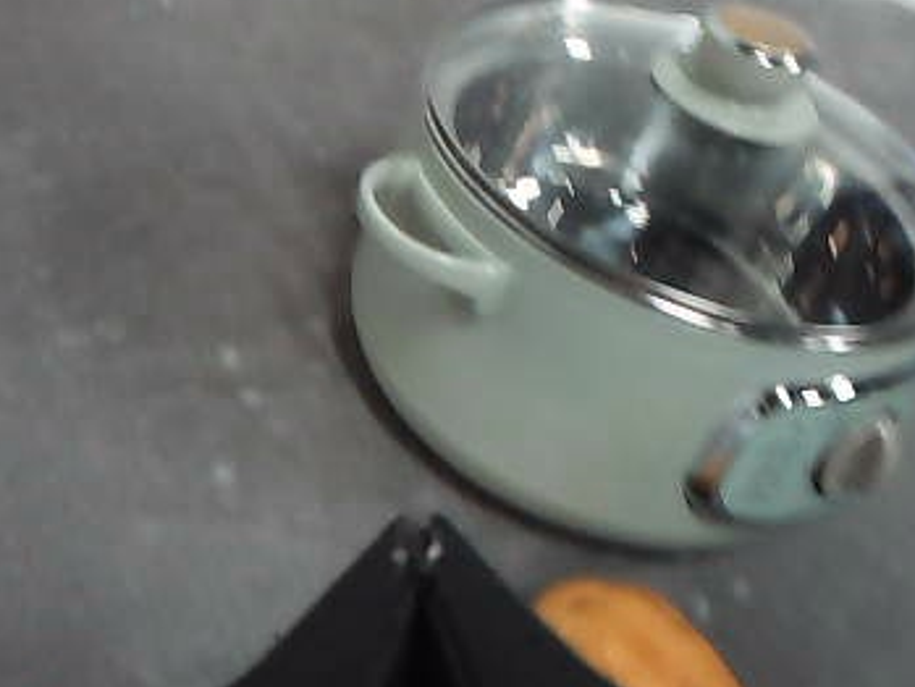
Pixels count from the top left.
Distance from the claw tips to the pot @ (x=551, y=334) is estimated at 11.6in.
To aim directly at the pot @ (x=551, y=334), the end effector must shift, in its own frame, down.
